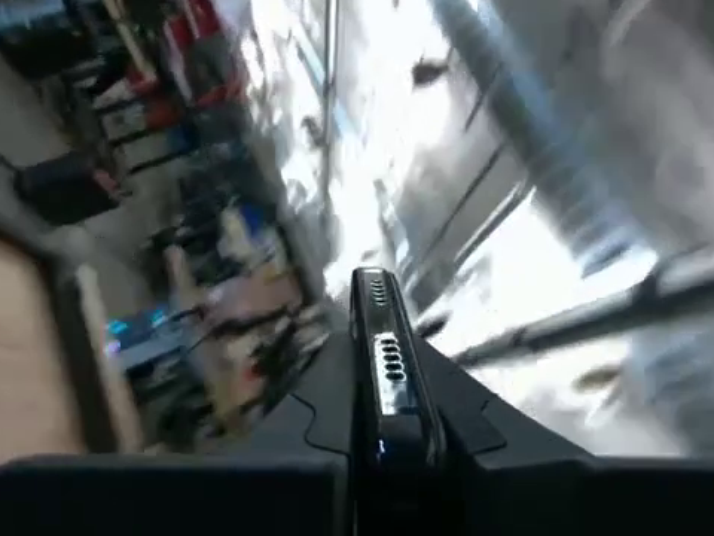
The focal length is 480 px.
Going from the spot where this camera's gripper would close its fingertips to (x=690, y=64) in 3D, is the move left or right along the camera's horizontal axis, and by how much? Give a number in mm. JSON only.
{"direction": "right", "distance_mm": 1458}

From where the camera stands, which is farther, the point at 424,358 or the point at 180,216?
the point at 180,216

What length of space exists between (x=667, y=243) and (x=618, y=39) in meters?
1.04

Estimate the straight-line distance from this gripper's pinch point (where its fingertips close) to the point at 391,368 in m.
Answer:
0.03

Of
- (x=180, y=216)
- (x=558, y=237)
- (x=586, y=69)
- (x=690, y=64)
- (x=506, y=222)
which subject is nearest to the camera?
(x=690, y=64)

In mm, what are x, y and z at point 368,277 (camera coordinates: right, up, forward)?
(3, -2, 120)

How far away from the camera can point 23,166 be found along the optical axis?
8.953ft

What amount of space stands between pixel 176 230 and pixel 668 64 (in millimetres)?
4469

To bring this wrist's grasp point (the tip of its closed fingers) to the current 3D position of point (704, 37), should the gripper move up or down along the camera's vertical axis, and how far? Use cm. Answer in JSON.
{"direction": "up", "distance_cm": 99.4}

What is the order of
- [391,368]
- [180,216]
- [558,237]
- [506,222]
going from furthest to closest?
[180,216]
[506,222]
[558,237]
[391,368]

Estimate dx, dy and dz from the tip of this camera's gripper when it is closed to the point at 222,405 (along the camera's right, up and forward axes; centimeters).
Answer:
(-62.1, -61.0, 205.3)

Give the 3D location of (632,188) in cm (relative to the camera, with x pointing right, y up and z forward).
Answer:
(140.8, 40.7, 254.9)

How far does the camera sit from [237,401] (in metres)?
2.21

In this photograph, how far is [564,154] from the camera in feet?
9.04

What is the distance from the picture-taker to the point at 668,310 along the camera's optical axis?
192.1cm

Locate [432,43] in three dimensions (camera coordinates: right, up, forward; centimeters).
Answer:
(54.7, 164.8, 358.6)

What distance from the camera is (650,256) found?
2528 mm

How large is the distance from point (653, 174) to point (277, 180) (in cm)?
391.0

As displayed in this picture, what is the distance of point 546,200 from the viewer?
115.47 inches

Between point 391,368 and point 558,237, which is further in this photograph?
point 558,237

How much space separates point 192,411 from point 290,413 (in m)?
3.49

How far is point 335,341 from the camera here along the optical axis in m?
0.10

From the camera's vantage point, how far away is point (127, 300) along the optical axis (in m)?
3.67

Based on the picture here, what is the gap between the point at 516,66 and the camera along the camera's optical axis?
292.1 centimetres

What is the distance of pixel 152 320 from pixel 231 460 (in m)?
2.68

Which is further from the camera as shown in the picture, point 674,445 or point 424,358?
point 674,445

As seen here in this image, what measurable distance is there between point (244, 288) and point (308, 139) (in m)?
3.07
